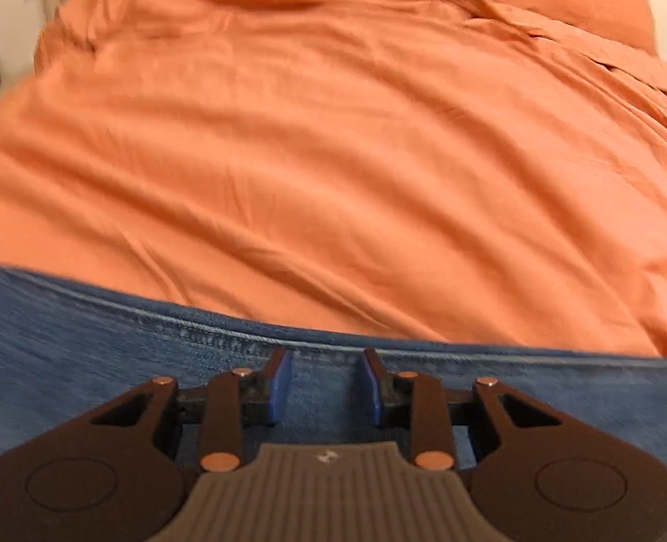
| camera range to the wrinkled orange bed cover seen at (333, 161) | 24.9cm |
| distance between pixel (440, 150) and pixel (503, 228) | 8.4cm |
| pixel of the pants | (88, 346) |
